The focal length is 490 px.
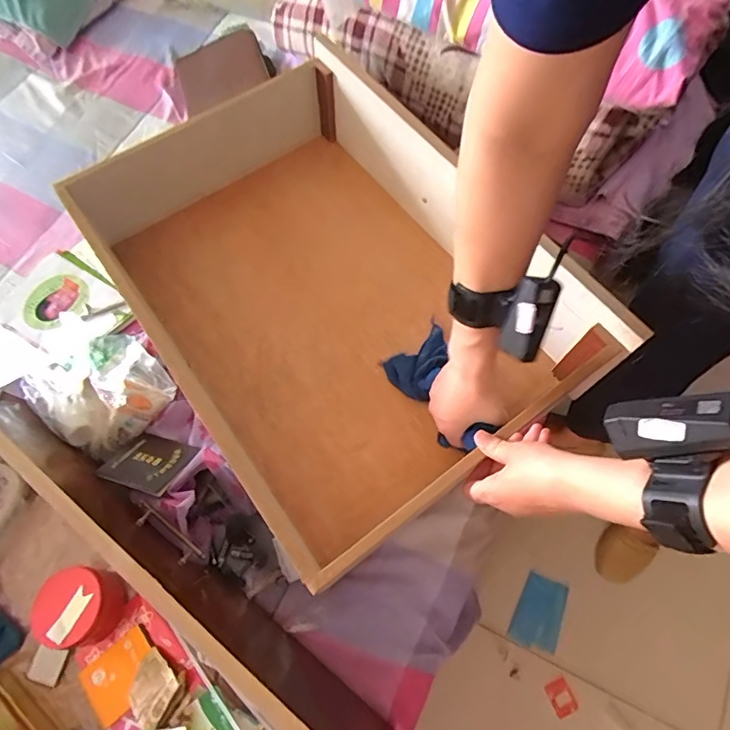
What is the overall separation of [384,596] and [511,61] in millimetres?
504

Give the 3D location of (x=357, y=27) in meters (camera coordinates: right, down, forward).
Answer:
(-0.011, -0.498, 0.722)

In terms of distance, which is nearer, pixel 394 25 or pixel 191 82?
pixel 394 25

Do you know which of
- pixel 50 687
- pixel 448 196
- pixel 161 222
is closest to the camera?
pixel 50 687

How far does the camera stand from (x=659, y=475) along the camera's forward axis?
1.007ft

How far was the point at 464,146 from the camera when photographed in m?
0.359

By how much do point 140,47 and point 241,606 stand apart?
3.689 ft

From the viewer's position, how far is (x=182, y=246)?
2.388ft

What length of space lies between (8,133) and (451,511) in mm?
1111

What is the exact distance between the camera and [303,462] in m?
0.583

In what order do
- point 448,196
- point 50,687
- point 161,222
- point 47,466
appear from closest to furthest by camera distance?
point 50,687 < point 47,466 < point 448,196 < point 161,222

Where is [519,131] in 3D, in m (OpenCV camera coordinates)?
(0.102, -0.154, 0.323)

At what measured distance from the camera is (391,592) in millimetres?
540

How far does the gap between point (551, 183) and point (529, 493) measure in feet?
0.785

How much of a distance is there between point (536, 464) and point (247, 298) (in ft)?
1.468

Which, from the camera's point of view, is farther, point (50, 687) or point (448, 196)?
point (448, 196)

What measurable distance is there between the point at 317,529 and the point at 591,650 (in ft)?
2.334

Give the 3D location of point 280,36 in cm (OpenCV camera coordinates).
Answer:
(-14.0, -54.4, 81.1)

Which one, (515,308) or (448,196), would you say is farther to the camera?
(448,196)

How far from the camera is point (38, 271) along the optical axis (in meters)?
0.760

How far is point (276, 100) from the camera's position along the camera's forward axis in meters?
0.724

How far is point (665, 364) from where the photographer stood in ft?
2.555

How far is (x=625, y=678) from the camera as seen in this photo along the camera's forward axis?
3.001 ft
